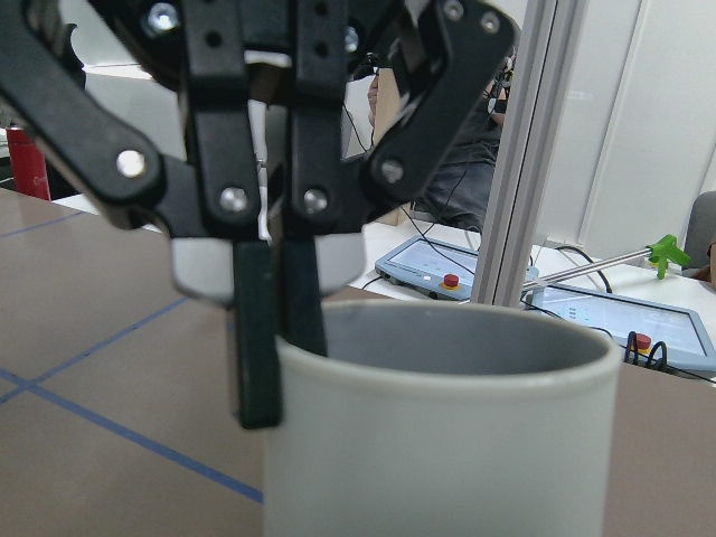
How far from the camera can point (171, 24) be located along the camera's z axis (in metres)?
0.11

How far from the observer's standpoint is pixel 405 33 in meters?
0.14

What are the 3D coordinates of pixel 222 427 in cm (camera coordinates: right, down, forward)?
(-13.2, 15.5, 49.7)

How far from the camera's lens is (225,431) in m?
0.49

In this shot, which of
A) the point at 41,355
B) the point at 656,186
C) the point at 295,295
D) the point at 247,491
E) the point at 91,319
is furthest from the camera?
the point at 656,186

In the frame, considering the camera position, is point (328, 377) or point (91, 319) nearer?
point (328, 377)

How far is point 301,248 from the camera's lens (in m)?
0.12

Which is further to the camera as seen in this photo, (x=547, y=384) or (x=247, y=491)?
(x=247, y=491)

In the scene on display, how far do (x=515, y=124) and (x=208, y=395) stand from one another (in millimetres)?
456

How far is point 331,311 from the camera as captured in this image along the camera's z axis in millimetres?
175

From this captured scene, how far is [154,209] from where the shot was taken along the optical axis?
0.11 meters

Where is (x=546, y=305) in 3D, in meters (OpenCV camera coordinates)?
(0.350, 0.073, 0.968)

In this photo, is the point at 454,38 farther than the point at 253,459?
No

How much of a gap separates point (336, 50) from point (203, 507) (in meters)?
0.40

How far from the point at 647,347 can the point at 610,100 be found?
174.7 centimetres

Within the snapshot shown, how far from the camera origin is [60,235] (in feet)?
2.94

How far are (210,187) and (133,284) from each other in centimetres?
71.2

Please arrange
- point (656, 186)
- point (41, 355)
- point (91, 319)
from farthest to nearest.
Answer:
point (656, 186), point (91, 319), point (41, 355)

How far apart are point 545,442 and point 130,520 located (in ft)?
1.31

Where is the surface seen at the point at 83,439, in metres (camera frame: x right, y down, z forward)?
(-0.251, 0.157, 0.469)

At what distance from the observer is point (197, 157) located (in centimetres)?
10.9

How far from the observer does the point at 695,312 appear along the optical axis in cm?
97.1

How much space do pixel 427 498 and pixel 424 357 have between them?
87mm
